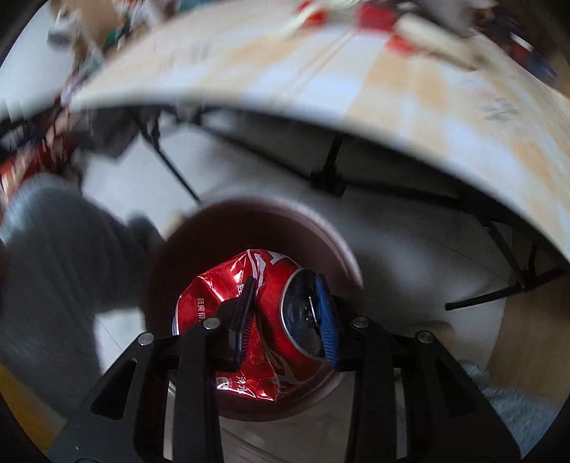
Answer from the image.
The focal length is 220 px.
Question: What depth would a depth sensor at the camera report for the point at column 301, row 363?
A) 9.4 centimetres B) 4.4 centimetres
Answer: A) 9.4 centimetres

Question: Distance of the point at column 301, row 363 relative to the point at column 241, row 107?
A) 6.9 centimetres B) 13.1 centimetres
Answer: B) 13.1 centimetres

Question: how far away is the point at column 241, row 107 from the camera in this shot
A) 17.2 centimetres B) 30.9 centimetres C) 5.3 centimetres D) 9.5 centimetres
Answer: D) 9.5 centimetres

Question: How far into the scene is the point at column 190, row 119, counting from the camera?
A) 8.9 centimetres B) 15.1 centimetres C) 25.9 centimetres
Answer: C) 25.9 centimetres

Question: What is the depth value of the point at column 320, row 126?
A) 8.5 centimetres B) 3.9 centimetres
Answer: A) 8.5 centimetres

